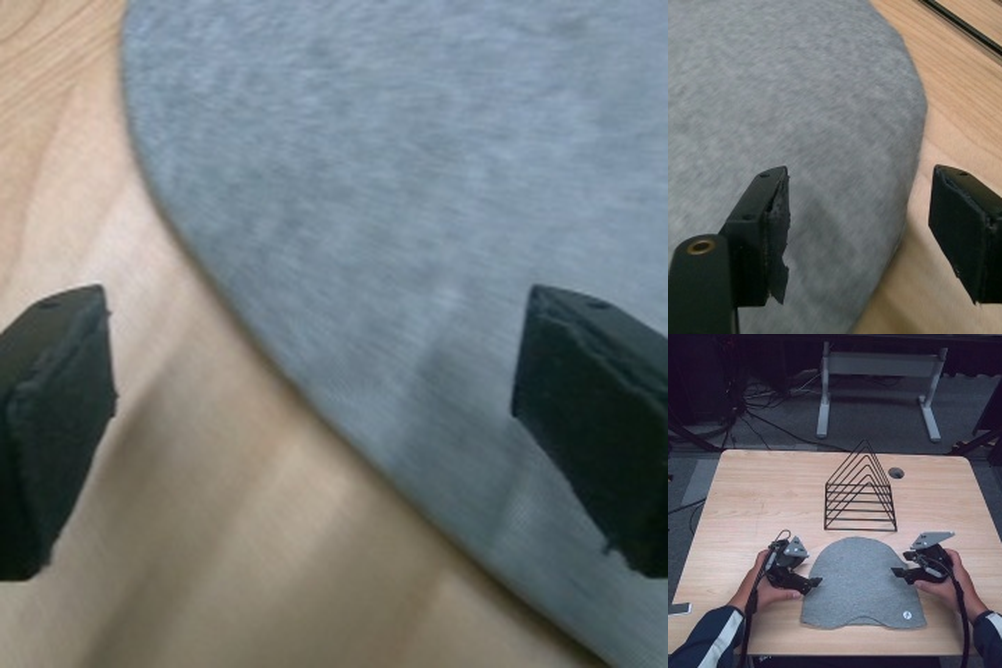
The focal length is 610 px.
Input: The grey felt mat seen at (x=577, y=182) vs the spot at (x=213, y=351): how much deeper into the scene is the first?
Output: Approximately 32 mm.
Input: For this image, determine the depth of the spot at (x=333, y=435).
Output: The spot at (x=333, y=435) sits about 114 mm away.
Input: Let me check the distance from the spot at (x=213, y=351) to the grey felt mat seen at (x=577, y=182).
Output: Best guess: 95 mm.
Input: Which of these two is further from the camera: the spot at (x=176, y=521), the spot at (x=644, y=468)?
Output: I'd go with the spot at (x=176, y=521).
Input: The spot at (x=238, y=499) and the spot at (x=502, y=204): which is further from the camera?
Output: I think the spot at (x=502, y=204).
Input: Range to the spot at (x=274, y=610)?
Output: I'd estimate 101 mm.
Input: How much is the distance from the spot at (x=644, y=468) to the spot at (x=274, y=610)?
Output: 62 mm or so.
